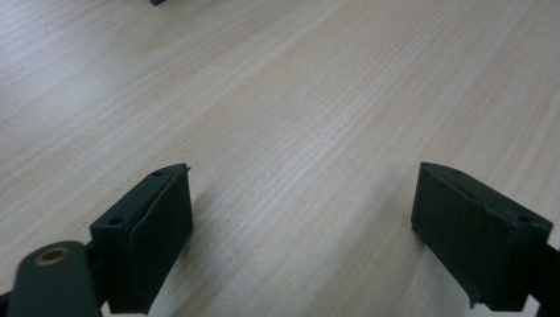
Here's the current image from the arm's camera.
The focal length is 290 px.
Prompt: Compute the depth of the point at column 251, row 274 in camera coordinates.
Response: 9.5 centimetres

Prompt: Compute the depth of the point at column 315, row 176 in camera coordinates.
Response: 11.3 centimetres

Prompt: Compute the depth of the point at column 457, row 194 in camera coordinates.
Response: 7.2 centimetres

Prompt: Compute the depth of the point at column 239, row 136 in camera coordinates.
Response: 12.2 centimetres

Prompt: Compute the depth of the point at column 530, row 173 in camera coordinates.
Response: 11.5 centimetres

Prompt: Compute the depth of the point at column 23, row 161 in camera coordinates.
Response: 11.4 centimetres

